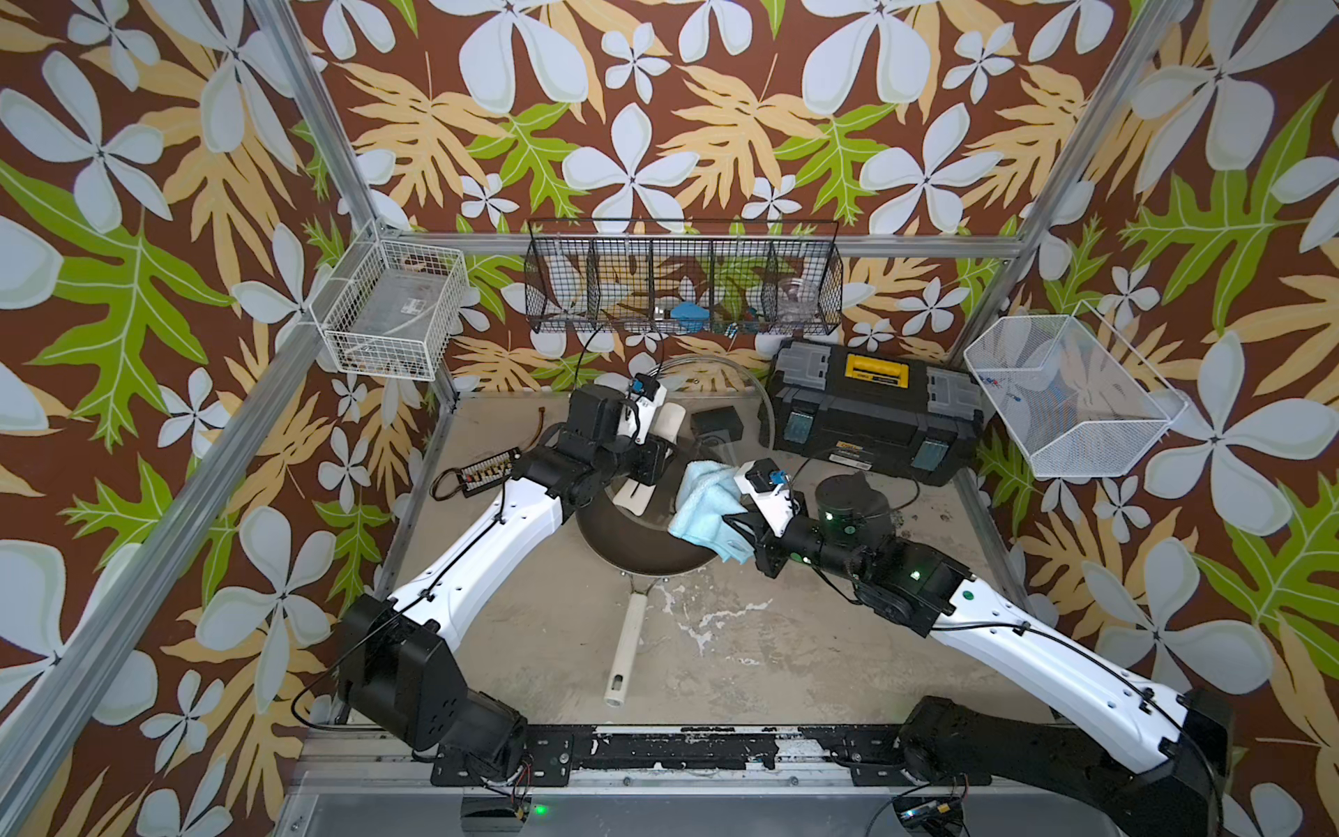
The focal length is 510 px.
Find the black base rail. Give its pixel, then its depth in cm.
(792, 755), 76.5 cm
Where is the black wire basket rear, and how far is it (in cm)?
(716, 277), 99.6 cm
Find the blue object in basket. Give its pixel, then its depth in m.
(692, 317), 0.966 m
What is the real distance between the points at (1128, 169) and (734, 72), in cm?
59.9
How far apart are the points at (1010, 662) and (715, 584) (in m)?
0.522
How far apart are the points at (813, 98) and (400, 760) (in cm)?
118.1
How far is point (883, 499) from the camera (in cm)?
52.1
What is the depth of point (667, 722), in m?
0.798
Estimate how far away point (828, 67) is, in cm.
74.2
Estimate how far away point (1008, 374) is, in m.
1.017
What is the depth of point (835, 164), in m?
0.860
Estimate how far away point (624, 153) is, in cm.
84.7
